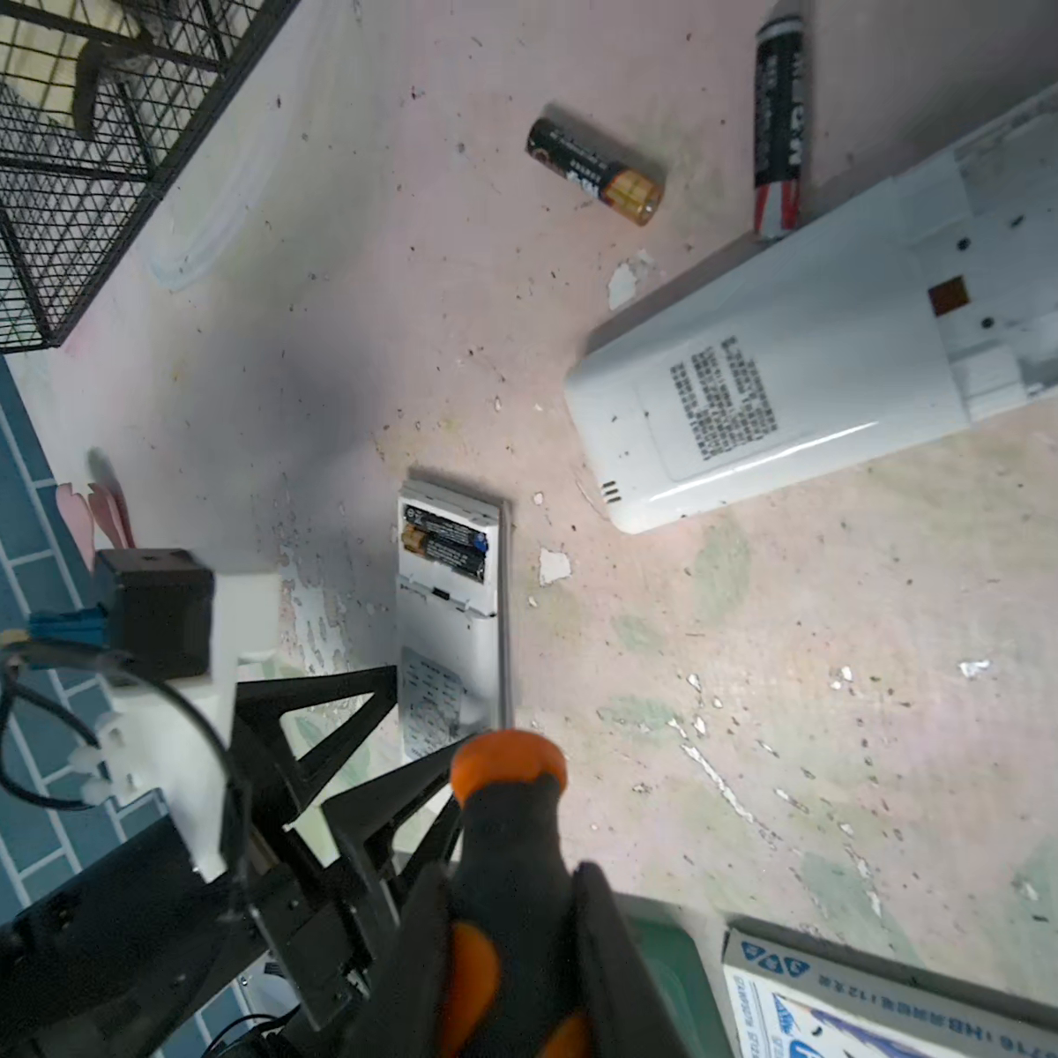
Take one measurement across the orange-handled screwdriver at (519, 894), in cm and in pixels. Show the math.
Physical size ~ 1.6 cm
Edge pixels: (448, 894), (573, 894)
Apparent size = 573 - 448 = 125 px
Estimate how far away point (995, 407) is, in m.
0.13
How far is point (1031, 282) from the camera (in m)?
0.12
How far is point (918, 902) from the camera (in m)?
0.18
